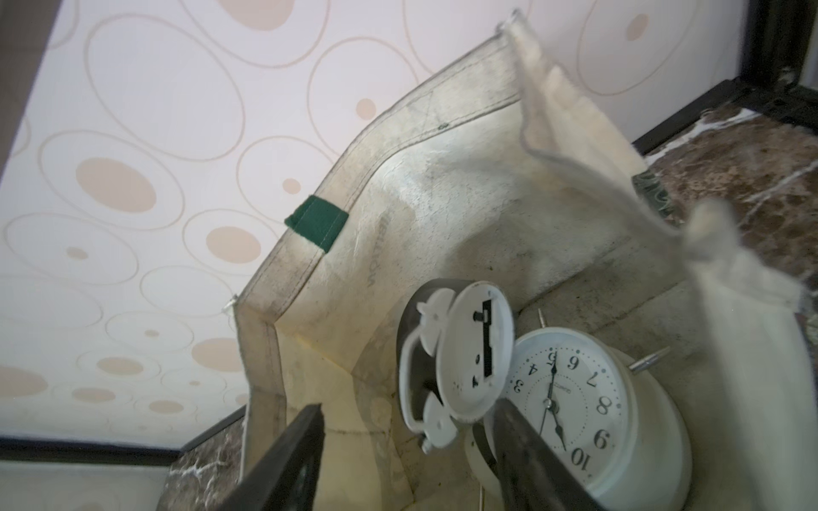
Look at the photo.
Query: If the bigger white clock at (575, 407) were picked up and set down at the bag at (442, 185), which way would it have moved across the image: left or right?
Result: left
Query: is the bag at (442, 185) down or up from the bigger white clock at (575, 407) in the frame
Result: up
